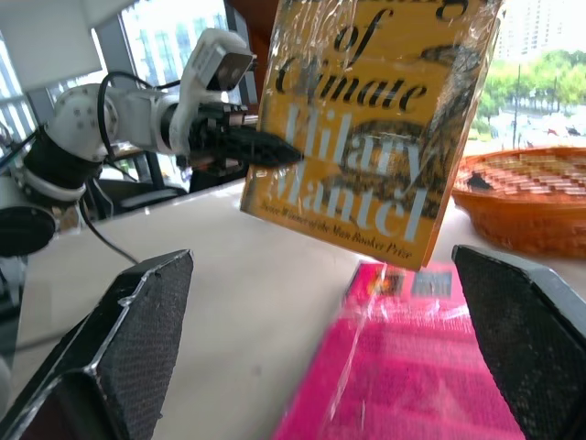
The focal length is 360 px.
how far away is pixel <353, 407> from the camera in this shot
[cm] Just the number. 20.8
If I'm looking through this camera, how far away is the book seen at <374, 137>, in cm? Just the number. 23.6
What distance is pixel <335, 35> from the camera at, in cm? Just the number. 24.2
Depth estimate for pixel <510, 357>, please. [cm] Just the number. 7.4
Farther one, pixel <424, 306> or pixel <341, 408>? pixel <424, 306>
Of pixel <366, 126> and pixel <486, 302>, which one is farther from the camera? pixel <366, 126>
